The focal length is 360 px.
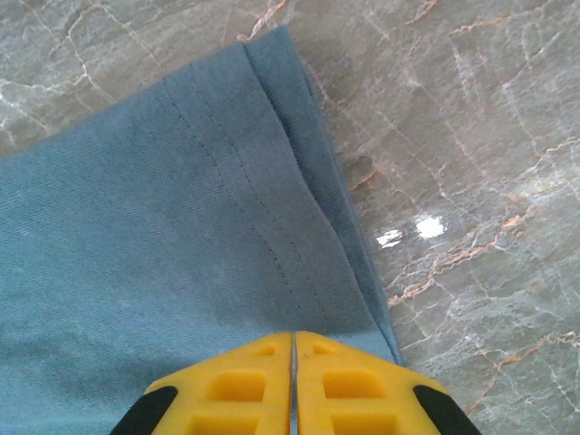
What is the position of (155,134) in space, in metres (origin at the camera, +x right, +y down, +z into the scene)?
(-0.033, -0.019, 0.085)

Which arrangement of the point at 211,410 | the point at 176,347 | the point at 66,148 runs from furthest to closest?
the point at 176,347 → the point at 66,148 → the point at 211,410

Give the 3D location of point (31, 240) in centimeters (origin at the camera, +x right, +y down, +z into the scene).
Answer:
(-7.0, 0.7, 9.3)

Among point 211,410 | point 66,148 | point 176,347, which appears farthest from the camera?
point 176,347

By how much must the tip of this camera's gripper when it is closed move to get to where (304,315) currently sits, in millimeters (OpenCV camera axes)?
(3, -6, 9)

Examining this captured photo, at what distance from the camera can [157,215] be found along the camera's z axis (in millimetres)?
92

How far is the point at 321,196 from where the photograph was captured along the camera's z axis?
0.300ft

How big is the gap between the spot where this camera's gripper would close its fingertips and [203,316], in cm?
2.9

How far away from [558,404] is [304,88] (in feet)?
0.473

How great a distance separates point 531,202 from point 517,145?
0.71 inches

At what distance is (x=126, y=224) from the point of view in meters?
0.093

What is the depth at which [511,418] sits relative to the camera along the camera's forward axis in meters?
0.131

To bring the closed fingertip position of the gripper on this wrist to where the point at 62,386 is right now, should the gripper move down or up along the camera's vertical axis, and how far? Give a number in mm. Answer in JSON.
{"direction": "down", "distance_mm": 17}

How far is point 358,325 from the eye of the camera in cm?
10.2

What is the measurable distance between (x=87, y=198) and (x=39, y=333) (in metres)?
0.049

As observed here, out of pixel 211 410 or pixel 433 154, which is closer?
pixel 211 410

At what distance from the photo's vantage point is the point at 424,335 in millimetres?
118

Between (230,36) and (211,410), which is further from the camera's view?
(230,36)

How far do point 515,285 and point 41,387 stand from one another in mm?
150

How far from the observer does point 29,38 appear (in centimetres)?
8.7

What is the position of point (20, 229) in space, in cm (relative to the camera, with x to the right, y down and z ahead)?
(-7.1, 0.4, 9.1)

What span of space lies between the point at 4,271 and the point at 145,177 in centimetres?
5.1

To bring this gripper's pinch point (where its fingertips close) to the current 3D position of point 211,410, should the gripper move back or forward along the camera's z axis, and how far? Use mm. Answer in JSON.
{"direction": "back", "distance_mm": 36}

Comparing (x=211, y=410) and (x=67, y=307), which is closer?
(x=211, y=410)

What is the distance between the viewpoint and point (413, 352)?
120mm

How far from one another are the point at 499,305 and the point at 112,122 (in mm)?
125

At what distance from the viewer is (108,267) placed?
0.097 meters
